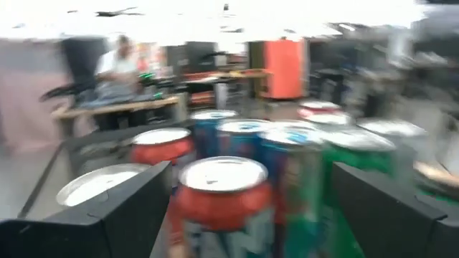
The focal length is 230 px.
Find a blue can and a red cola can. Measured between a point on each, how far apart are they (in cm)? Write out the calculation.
Blue can: pixel (208, 118), depth: about 27.0 cm
Red cola can: pixel (225, 190), depth: about 15.7 cm
Offset in the image plane: about 5.9 cm
Depth offset = 27.0 - 15.7 = 11.3 cm
Straight-line distance = sqrt(offset in the image plane^2 + depth offset^2) = sqrt(5.9^2 + 11.3^2) = 12.7 cm
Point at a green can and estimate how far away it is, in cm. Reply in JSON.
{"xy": [359, 149], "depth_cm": 18.7}
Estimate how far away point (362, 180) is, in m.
0.084
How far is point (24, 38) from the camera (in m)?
3.110
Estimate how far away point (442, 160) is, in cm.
103.9
